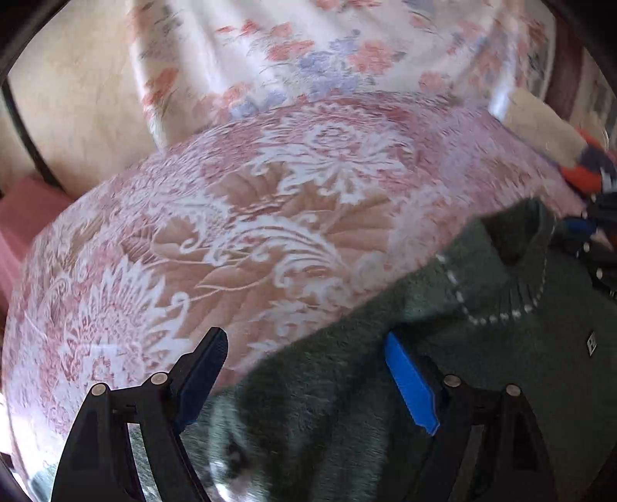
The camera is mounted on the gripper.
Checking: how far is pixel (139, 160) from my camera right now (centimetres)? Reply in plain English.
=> Looking through the camera, pixel (139, 160) is about 25.9 cm away.
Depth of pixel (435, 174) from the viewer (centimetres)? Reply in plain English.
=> The range from the camera to pixel (435, 174) is 18.8 cm.
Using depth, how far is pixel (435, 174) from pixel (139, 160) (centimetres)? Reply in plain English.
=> Pixel (435, 174) and pixel (139, 160) sit about 37.6 cm from each other.
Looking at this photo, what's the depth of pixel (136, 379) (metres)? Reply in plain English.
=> The distance from the camera to pixel (136, 379) is 0.115 m.
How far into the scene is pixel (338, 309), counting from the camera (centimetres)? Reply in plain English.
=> The range from the camera to pixel (338, 309) is 13.3 cm.
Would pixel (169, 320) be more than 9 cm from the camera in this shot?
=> yes
